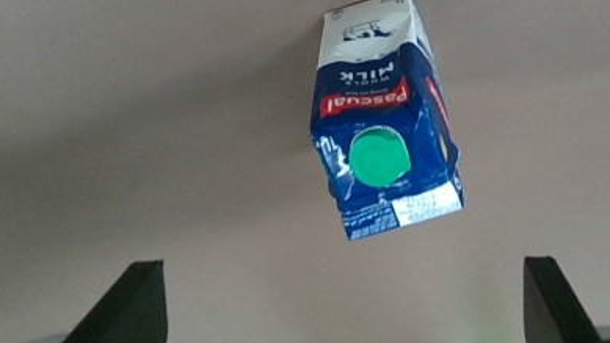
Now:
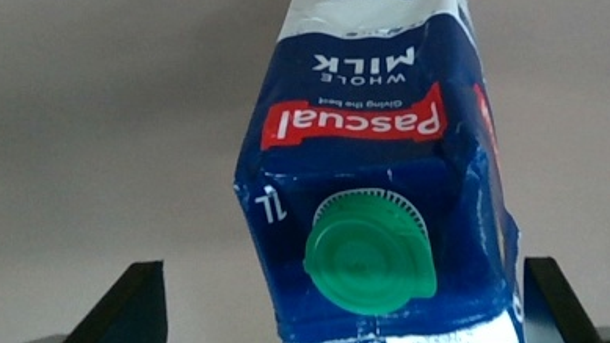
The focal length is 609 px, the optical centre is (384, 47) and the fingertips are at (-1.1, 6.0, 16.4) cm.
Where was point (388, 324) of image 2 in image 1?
[392, 192]
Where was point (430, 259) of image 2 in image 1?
[407, 154]
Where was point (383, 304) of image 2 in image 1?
[388, 179]
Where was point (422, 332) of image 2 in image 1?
[409, 194]
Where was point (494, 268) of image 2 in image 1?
[440, 159]
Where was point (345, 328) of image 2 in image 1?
[372, 200]
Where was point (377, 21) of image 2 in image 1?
[372, 51]
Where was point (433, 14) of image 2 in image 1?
[402, 43]
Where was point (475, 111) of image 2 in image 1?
[426, 89]
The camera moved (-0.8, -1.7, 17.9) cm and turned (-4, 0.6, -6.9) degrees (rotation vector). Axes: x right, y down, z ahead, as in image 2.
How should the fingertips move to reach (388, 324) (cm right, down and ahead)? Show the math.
In image 1: (392, 192)
Lens distortion: small
Without the rotation = (392, 192) rotated by (4, -0.6, 6.9) degrees = (371, 147)
Parallax in y = 147 - 324 = -177 px
Pixels from centre = 147 - 47 = 100 px
Depth = (focal length · move down - pixels from centre · move ahead) / parallax = (609 · (-1.7) - 100 · 17.9) / (-177) = (-1035.3 - 1790) / (-177) = -2825.3 / (-177) = 16.0 cm
Right of the camera = (x - centre x) · depth / focal length = (388 - 384) · 16.0 / 609 = 0.1 cm
Down from the camera = (y - centre y) · depth / focal length = (324 - 47) · 16.0 / 609 = 7.3 cm
From the fingertips = (right, down, depth) - fingertips = (0.1, 7.3, 16.0) - (-1.1, 6.0, 16.4) = (1.2, 1.3, -0.4) cm
Between the fingers? maybe
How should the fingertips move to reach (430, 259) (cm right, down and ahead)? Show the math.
In image 1: (407, 154)
Lens distortion: small
Without the rotation = (407, 154) rotated by (4, -0.6, 6.9) degrees = (390, 112)
Parallax in y = 112 - 259 = -147 px
Pixels from centre = 112 - 47 = 65 px
Depth = (focal length · move down - pixels from centre · move ahead) / parallax = (609 · (-1.7) - 65 · 17.9) / (-147) = (-1035.3 - 1163.5) / (-147) = -2198.8 / (-147) = 15.0 cm
Right of the camera = (x - centre x) · depth / focal length = (430 - 384) · 15.0 / 609 = 1.1 cm
Down from the camera = (y - centre y) · depth / focal length = (259 - 47) · 15.0 / 609 = 5.2 cm
From the fingertips = (right, down, depth) - fingertips = (1.1, 5.2, 15.0) - (-1.1, 6.0, 16.4) = (2.2, -0.8, -1.4) cm
Between the fingers? maybe
